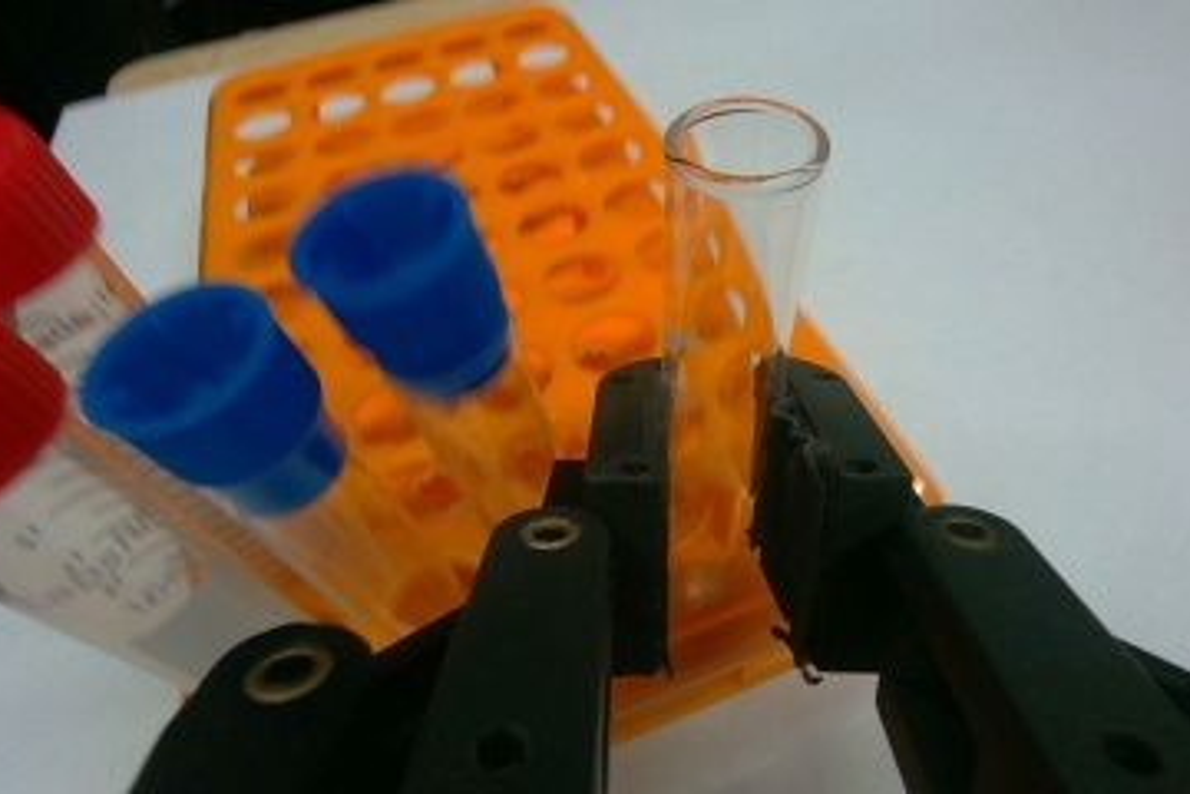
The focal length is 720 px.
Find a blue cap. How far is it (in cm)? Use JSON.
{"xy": [391, 263], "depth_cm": 7.0}
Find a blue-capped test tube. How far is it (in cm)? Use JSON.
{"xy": [203, 388], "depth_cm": 6.6}
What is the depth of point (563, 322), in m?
0.155
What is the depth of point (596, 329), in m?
0.154
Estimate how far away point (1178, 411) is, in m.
0.185
